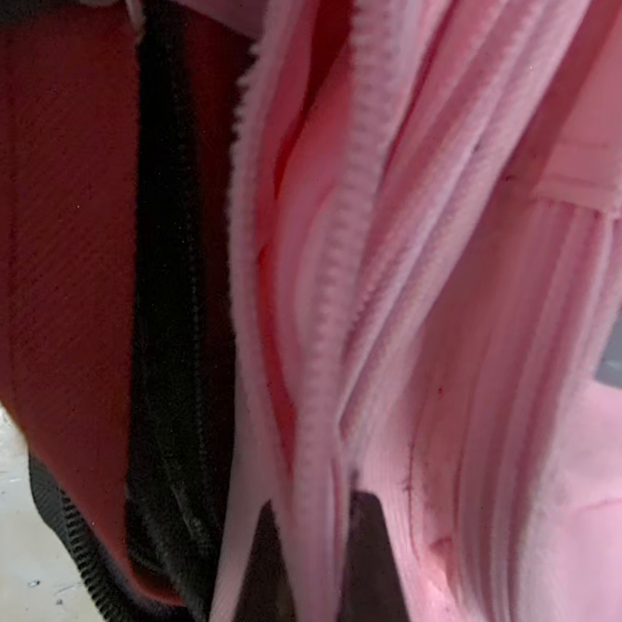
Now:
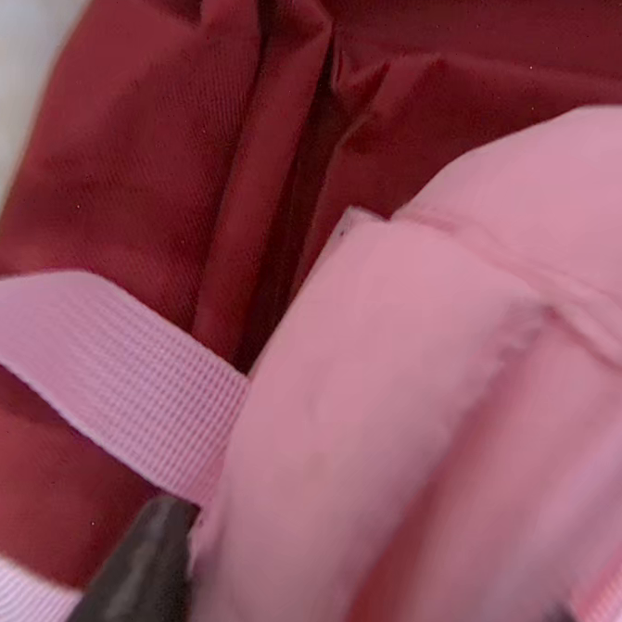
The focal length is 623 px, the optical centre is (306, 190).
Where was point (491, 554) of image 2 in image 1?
moved
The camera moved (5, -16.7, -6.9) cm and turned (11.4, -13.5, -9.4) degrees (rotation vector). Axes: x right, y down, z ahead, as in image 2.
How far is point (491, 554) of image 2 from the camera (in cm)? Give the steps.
In image 1: it moved, so can't triangulate
Estimated depth ~ 6.8 cm
